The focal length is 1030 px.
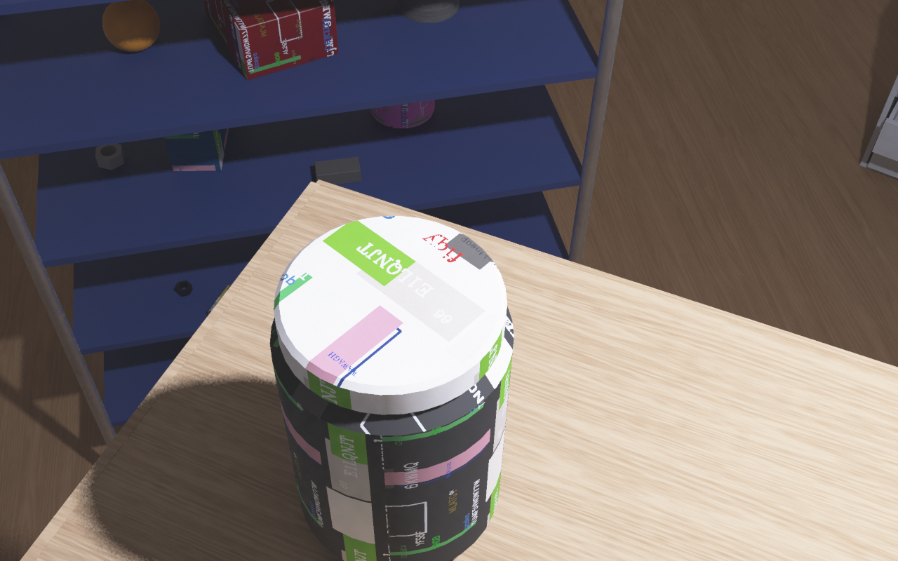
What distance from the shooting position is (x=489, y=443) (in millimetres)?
368

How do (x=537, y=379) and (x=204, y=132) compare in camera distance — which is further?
(x=204, y=132)

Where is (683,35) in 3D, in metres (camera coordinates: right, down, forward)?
(0.549, -0.574, 2.412)

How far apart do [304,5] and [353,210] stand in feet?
2.183

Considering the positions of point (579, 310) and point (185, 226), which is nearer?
point (579, 310)

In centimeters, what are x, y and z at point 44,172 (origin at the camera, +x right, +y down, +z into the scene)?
(-51.7, -13.8, 131.6)

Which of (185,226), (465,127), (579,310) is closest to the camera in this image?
(579,310)

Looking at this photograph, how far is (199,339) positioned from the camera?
0.490m

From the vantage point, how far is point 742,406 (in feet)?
1.539

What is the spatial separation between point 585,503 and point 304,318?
0.545ft

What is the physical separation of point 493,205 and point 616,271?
18.66 inches

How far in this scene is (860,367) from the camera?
48.4 cm

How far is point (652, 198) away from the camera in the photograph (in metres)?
2.055

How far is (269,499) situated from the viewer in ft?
1.428

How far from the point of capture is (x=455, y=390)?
33.0cm

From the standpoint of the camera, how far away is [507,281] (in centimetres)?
51.7

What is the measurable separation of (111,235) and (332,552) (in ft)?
3.027
